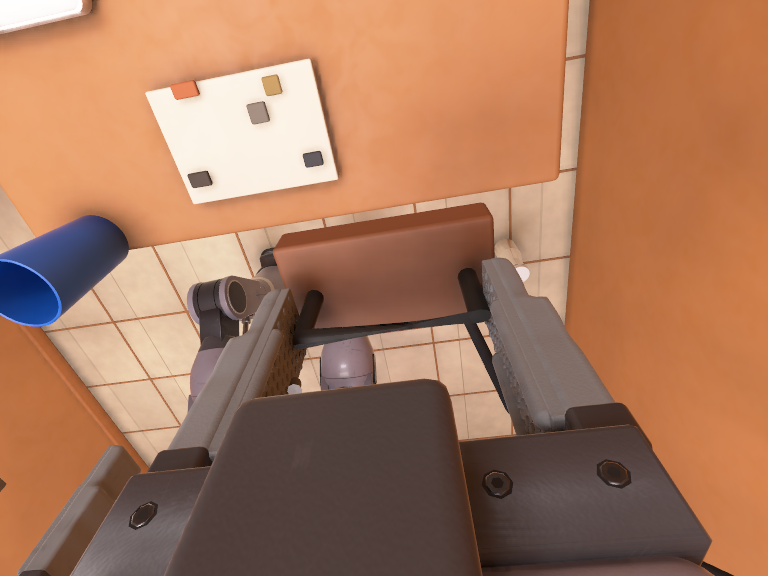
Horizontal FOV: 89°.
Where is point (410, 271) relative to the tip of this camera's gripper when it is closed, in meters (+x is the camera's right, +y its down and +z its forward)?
(0.009, -0.013, 0.006)

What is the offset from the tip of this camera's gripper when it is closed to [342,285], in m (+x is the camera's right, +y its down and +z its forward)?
(-0.020, -0.007, 0.010)

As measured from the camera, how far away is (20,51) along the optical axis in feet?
1.18

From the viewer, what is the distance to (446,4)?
0.34 metres

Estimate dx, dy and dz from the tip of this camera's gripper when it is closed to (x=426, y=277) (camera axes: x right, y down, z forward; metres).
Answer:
(0.016, -0.011, 0.007)

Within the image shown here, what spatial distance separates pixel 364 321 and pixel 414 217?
5.1 centimetres

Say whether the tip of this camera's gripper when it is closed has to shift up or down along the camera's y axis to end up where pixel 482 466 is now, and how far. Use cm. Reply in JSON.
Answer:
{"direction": "down", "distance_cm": 2.4}

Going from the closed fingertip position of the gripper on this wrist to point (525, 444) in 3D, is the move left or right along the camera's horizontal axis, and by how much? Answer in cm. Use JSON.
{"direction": "right", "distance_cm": 2.2}

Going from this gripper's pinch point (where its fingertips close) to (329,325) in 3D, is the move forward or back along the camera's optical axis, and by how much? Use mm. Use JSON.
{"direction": "forward", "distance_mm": 21}

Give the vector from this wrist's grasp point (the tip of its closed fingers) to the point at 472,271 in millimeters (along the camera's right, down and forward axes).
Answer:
(34, -13, 2)

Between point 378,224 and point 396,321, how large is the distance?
0.146 ft

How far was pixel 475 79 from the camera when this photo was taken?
36.8cm

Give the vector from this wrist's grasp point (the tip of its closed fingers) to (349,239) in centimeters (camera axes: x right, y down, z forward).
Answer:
(-1.6, -2.6, -0.1)

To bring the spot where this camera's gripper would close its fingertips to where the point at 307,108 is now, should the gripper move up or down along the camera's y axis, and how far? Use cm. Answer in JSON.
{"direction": "up", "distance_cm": 17.5}

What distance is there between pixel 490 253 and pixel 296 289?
83mm

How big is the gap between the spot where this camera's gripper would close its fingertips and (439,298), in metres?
0.03

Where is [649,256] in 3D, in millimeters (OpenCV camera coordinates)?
(595, -71, 882)

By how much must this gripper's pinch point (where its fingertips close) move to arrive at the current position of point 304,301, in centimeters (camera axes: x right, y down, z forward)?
(-3.5, -0.1, 0.7)

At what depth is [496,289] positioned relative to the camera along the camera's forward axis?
0.13m

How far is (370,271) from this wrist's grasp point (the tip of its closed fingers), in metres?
0.02
